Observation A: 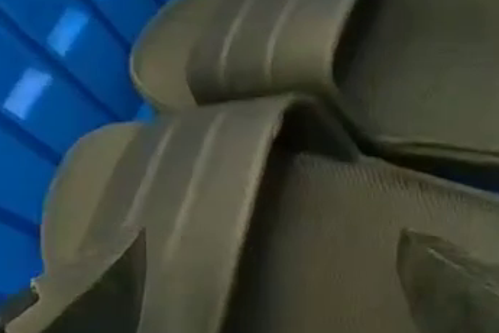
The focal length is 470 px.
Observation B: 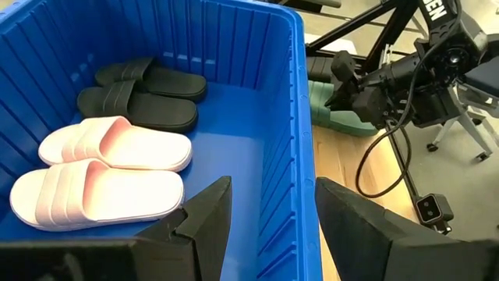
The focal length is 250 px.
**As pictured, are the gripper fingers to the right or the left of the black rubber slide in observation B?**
Right

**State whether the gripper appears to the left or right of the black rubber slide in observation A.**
Left

